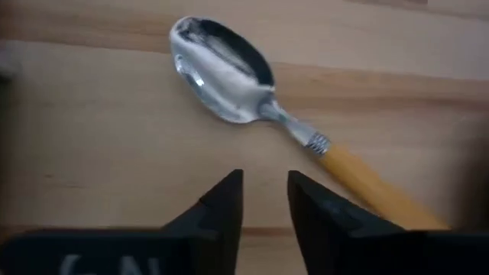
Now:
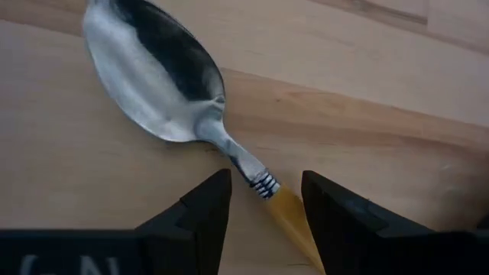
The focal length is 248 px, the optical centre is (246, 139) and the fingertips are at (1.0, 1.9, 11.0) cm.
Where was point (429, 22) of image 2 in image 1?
[428, 1]
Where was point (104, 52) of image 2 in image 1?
[187, 62]
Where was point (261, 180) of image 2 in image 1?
[315, 141]
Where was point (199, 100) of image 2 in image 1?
[258, 89]
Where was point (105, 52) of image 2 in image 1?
[188, 62]
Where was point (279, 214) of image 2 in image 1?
[332, 164]
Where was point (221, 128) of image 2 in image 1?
[276, 107]
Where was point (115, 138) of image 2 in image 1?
[194, 124]
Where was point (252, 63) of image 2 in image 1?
[290, 55]
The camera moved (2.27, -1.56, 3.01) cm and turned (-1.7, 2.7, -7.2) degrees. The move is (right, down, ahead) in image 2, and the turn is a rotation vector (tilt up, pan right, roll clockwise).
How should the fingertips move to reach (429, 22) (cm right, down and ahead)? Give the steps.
Match in image 1: (428, 1)
Lens distortion: small
Corrected for the turn = (428, 1) rotated by (1.7, -2.7, 7.2) degrees = (429, 19)
Shift in y = 19 − 22 = -3 px, too small to triangulate
Depth ≈ 13.4 cm
Right of the camera = (x − centre x) × depth ÷ focal length = (429 − 246) × 13.4 ÷ 248 = 9.9 cm
Down from the camera = (y − centre y) × depth ÷ focal length = (22 − 139) × 13.4 ÷ 248 = -6.3 cm
From the fingertips = (right, down, depth) − fingertips = (9.9, -6.3, 13.4) − (1.0, 1.9, 11.0) = (8.9, -8.2, 2.4) cm
Between the fingers? no
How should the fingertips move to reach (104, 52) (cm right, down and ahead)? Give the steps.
Match in image 1: (187, 62)
Lens distortion: small
Corrected for the turn = (187, 62) rotated by (1.7, -2.7, 7.2) degrees = (185, 45)
Shift in x = 185 − 104 = 81 px
Pixels from centre = 185 − 246 = -61 px
Depth = (focal length × move right − pixels from centre × move ahead) ÷ shift = (248 × 2.27 − (-61) × 3.01) ÷ 81 = (562.96 − (-183.61)) ÷ 81 = 746.57 ÷ 81 = 9.2 cm
Right of the camera = (x − centre x) × depth ÷ focal length = (104 − 246) × 9.2 ÷ 248 = -5.3 cm
Down from the camera = (y − centre y) × depth ÷ focal length = (52 − 139) × 9.2 ÷ 248 = -3.2 cm
From the fingertips = (right, down, depth) − fingertips = (-5.3, -3.2, 9.2) − (1.0, 1.9, 11.0) = (-6.3, -5.1, -1.8) cm
Between the fingers? no
